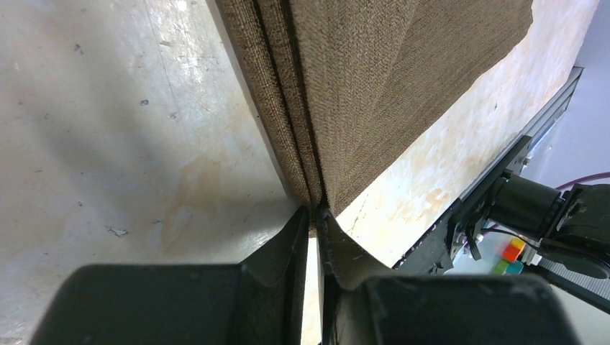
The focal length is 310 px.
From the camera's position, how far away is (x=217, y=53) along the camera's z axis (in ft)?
0.303

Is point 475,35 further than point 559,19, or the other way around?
point 559,19

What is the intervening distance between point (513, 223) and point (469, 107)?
0.617 feet

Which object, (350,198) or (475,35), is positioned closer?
(350,198)

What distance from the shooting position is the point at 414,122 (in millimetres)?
192

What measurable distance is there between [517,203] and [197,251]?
36.0 cm

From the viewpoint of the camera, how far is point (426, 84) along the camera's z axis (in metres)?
0.182

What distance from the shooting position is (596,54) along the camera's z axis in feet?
1.595

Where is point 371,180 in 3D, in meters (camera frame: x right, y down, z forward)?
(0.036, 0.004, 0.181)

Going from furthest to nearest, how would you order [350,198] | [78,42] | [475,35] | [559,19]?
[559,19] > [475,35] > [350,198] > [78,42]

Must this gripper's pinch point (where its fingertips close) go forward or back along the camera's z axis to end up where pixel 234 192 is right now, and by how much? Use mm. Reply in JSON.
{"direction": "back", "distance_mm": 31}

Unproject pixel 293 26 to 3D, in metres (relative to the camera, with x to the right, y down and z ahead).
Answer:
(-0.006, -0.048, 0.101)

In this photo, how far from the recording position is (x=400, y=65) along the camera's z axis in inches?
6.16

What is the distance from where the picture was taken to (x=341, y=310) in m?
0.062

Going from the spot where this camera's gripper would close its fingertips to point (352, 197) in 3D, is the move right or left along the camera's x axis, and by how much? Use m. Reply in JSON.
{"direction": "right", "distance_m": 0.024}

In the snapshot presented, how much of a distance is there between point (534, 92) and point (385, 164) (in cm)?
29.8

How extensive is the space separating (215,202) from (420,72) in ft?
0.431

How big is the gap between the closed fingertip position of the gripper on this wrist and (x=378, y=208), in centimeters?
7.2

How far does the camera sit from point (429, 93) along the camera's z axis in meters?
0.188

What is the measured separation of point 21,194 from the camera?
0.074 m

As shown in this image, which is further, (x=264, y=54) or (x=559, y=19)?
(x=559, y=19)

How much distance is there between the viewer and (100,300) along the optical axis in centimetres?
3.1

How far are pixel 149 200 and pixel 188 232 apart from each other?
2.1cm

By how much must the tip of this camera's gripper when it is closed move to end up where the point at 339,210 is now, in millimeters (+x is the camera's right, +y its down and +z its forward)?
(16, 2, 20)

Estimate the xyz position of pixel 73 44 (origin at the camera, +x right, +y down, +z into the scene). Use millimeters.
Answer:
(-53, -29, 69)

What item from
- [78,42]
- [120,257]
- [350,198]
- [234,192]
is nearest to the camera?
[78,42]

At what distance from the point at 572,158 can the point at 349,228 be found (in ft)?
2.042
